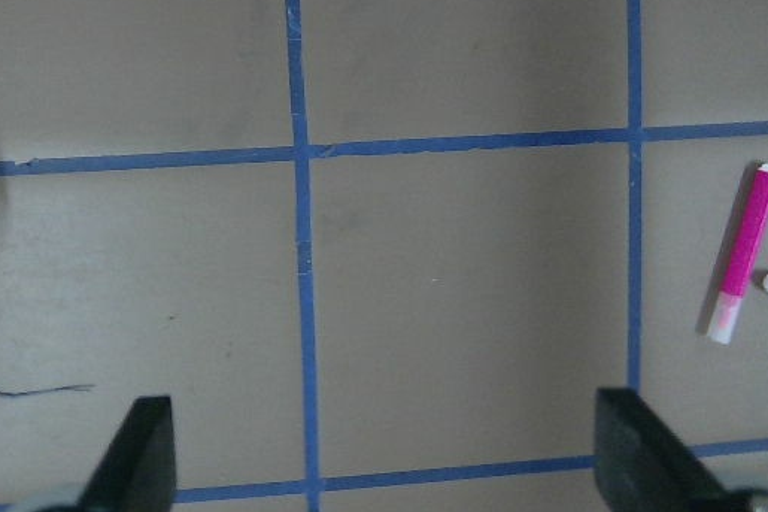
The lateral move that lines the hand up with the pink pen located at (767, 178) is 11.4 in to the right.
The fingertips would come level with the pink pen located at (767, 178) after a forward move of 12.8 in.
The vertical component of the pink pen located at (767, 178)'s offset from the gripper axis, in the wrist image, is 0.4 in up.
